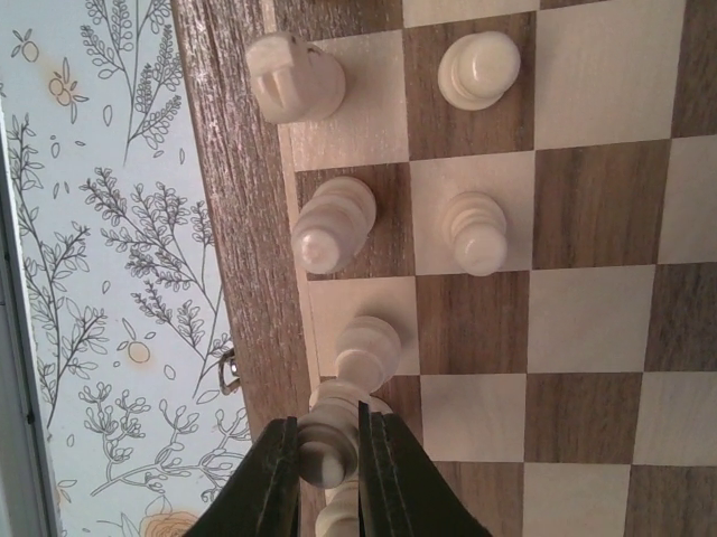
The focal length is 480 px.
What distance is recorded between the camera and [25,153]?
0.157 metres

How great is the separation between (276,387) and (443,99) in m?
0.096

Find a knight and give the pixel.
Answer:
(295, 76)

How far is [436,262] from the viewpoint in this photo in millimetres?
130

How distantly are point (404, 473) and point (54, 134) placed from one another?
158 millimetres

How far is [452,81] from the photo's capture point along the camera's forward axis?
10.6 cm

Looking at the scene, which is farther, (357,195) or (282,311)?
(282,311)

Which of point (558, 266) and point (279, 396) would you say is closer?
point (558, 266)

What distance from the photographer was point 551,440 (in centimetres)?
14.4

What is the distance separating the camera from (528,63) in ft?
0.371

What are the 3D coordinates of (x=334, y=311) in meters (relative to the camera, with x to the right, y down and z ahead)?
(-0.007, 0.012, 0.138)

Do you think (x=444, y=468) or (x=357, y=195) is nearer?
(x=357, y=195)

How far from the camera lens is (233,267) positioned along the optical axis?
0.450 feet

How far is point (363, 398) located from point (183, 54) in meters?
0.096

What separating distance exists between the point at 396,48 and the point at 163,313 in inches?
4.72

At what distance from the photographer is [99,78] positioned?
147 mm

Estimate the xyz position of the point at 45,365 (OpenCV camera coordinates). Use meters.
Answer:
(-0.126, 0.039, 0.184)

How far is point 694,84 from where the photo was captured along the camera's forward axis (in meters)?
0.112

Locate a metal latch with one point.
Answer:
[229, 370]

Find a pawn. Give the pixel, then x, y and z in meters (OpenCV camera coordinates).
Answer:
(477, 69), at (0.022, -0.037, 0.091)
